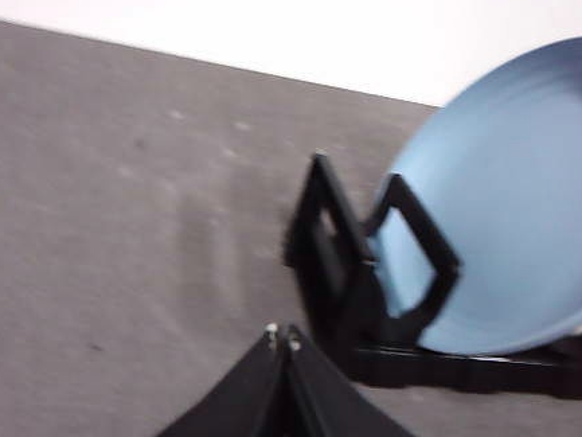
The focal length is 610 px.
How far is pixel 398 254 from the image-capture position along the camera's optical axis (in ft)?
1.319

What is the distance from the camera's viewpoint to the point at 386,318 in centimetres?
33.0

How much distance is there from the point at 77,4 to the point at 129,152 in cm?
31.1

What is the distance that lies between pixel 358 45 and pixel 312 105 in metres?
0.130

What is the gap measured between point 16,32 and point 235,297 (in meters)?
0.463

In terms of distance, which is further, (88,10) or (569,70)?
(88,10)

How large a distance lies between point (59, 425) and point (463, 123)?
12.17 inches

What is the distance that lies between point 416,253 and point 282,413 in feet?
0.992

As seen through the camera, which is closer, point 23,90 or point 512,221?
point 512,221

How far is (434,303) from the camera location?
31.1 centimetres

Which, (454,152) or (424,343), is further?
(454,152)

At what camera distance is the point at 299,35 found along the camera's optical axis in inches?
29.70

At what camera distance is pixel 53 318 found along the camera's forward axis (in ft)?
0.996

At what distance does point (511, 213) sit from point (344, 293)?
130mm

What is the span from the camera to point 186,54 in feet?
2.441

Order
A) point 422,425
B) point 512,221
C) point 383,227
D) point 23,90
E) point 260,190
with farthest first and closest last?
1. point 23,90
2. point 260,190
3. point 383,227
4. point 512,221
5. point 422,425

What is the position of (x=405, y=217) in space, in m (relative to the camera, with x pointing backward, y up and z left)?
(-0.364, 0.001, -0.068)

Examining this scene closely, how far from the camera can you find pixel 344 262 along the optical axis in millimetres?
313

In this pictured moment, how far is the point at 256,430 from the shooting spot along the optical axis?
9.0cm

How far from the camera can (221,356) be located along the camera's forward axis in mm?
312

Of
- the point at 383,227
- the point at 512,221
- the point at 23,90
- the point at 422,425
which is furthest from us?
the point at 23,90

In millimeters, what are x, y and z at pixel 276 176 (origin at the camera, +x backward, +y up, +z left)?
(-513, 35, 12)

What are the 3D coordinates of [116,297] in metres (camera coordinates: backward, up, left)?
(-0.329, -0.043, 0.095)
